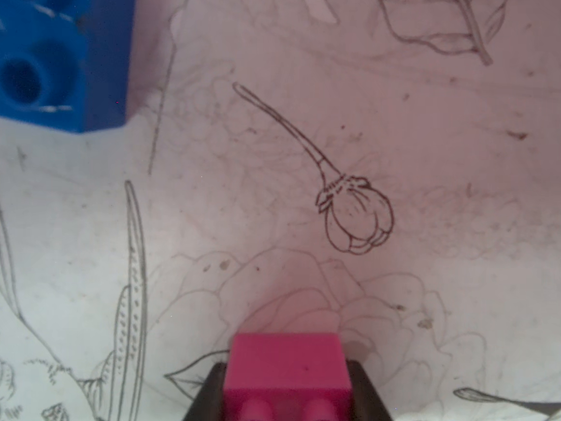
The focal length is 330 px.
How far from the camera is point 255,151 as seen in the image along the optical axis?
84mm

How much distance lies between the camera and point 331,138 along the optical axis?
83 millimetres

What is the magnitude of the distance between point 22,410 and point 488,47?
16.6cm

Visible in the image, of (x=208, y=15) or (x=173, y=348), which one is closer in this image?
(x=208, y=15)

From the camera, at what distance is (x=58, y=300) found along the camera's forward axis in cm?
9.6

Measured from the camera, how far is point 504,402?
0.107 meters

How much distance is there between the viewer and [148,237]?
0.091 metres

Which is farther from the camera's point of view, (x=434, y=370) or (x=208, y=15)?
(x=434, y=370)

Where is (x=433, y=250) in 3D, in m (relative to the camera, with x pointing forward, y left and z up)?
(0.092, -0.044, -0.010)

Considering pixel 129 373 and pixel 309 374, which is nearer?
pixel 309 374

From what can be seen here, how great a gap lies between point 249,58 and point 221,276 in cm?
5.5

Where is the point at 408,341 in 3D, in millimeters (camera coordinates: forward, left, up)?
(101, -39, -37)

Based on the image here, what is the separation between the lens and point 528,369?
10.4 centimetres

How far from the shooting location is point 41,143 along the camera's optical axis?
8.3 cm

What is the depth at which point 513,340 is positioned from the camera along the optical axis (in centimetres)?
10.1

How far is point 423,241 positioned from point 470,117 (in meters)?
0.033

